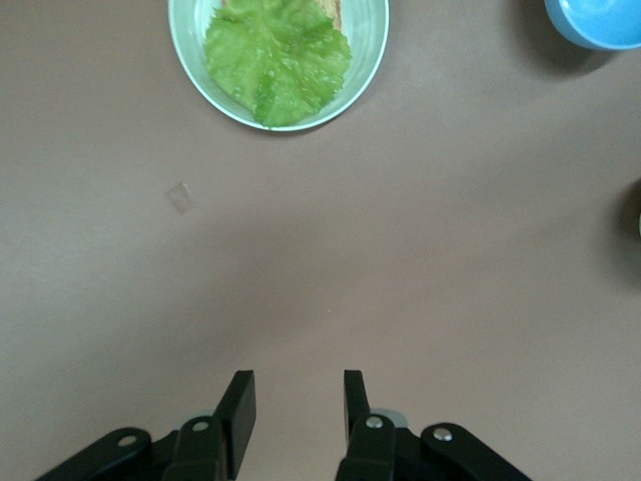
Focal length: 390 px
the point at x=625, y=164 range from camera (m) ... 0.415
which farther the point at x=18, y=57 or the point at x=466, y=400 ... point at x=466, y=400
the point at x=357, y=57 observed depth (m) ... 0.371
